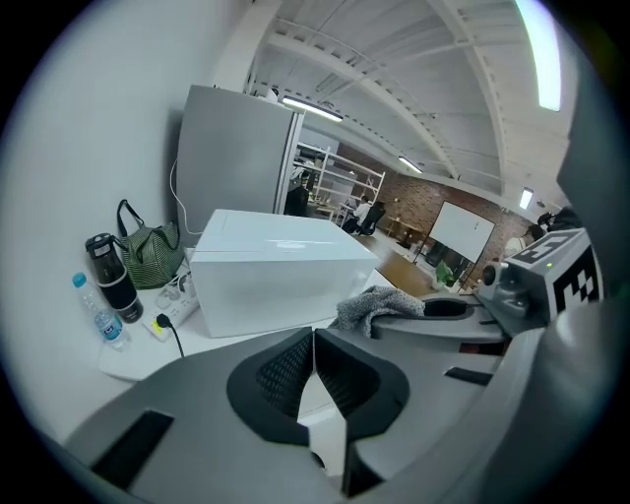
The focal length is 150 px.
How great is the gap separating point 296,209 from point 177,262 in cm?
151.1

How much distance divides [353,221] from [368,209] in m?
0.46

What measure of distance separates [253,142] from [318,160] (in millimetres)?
3082

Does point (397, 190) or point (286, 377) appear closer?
point (286, 377)

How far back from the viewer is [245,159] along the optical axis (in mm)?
593

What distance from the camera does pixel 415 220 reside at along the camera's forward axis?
3.94 metres

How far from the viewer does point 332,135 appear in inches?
118.76

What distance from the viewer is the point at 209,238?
0.858 ft

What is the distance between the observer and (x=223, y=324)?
0.29 metres

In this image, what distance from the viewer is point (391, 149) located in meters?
3.26

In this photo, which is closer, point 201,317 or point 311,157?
point 201,317

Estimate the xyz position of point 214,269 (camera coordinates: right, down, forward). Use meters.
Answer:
(-0.167, 0.033, 0.218)

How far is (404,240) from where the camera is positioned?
4167mm

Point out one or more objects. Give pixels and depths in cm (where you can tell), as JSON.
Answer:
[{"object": "microwave", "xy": [276, 272], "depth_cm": 27.4}, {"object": "cloth", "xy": [379, 305]}]

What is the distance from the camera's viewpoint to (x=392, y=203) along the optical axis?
446.1 cm

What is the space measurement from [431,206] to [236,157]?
4.86m

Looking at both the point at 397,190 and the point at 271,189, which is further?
the point at 397,190

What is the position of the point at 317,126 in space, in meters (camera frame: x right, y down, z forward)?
(0.063, -2.785, 2.790)
